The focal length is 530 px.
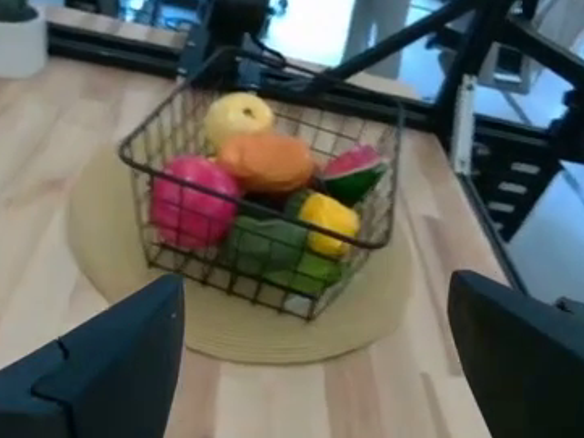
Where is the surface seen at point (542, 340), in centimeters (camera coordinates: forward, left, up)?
(7.7, -3.6, -1.7)

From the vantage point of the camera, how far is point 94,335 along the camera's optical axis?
0.07 meters

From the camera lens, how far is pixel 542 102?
125.73 inches

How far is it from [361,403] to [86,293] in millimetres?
249

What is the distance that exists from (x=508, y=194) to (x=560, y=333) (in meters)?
0.94

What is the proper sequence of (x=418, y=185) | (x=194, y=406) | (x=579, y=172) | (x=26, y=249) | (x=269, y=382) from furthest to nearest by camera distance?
(x=579, y=172)
(x=418, y=185)
(x=26, y=249)
(x=269, y=382)
(x=194, y=406)

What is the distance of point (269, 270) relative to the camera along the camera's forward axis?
0.46 m

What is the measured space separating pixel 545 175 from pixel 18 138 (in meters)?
0.83

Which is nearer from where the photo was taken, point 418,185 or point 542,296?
point 418,185

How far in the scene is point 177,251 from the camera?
48.6 cm

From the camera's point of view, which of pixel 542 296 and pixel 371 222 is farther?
pixel 542 296

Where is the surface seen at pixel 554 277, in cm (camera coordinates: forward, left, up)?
(211.1, -103.2, -22.9)

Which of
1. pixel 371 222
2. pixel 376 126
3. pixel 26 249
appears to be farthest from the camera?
pixel 376 126

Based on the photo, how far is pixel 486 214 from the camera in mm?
702

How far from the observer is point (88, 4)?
2.56 metres

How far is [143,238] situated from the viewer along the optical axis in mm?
507

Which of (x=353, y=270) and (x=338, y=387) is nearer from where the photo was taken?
(x=338, y=387)

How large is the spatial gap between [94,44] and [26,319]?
520 millimetres

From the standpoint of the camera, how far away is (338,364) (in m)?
0.46

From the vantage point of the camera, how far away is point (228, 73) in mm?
790

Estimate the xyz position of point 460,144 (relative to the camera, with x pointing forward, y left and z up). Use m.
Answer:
(0.791, -0.250, 0.112)

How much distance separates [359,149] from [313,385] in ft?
0.92

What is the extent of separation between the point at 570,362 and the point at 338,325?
1.399ft
